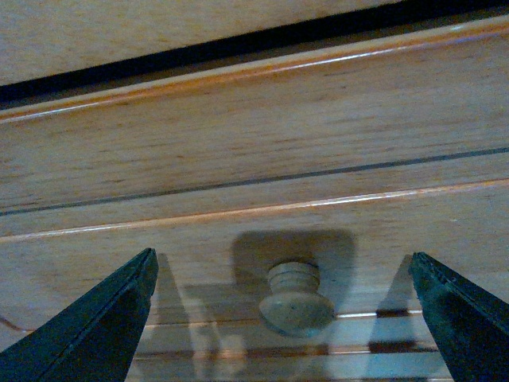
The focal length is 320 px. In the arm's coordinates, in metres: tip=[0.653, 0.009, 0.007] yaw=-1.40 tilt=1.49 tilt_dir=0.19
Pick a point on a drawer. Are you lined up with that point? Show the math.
Drawer: at (254, 135)
Where the gripper would land if it went straight down: (282, 262)
Gap right in the image ~ 0.000 m
Gap up in the image ~ -0.001 m
Image right, in the arm's axes = (cos(yaw), sin(yaw)) = (cos(-1.40), sin(-1.40)) = (0.170, -0.985)
Image up, in the arm's axes = (-sin(yaw), cos(yaw)) = (0.985, 0.170)
Move = gap right * image right + gap up * image up = 0.000 * (0.170, -0.985) + (-0.001) * (0.985, 0.170) = (-0.001, 0.000) m
Target = tip + move = (0.653, 0.009) + (-0.001, 0.000) = (0.652, 0.009) m
Length of the move = sqrt((-0.001)**2 + 0.000**2) = 0.001 m
Lined up (within 0.02 m)? 0.001 < 0.02, so yes
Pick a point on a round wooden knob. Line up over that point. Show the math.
Round wooden knob: at (296, 296)
Where the gripper would land if it went straight down: (282, 262)
Gap right in the image ~ 0.003 m
Gap up in the image ~ -0.008 m
Image right, in the arm's axes = (cos(yaw), sin(yaw)) = (cos(-1.40), sin(-1.40)) = (0.170, -0.985)
Image up, in the arm's axes = (-sin(yaw), cos(yaw)) = (0.985, 0.170)
Move = gap right * image right + gap up * image up = 0.003 * (0.170, -0.985) + (-0.008) * (0.985, 0.170) = (-0.007, -0.004) m
Target = tip + move = (0.653, 0.009) + (-0.007, -0.004) = (0.646, 0.005) m
Length of the move = sqrt((-0.007)**2 + (-0.004)**2) = 0.008 m
Lined up before moving (within 0.02 m)? 0.008 < 0.02, so yes
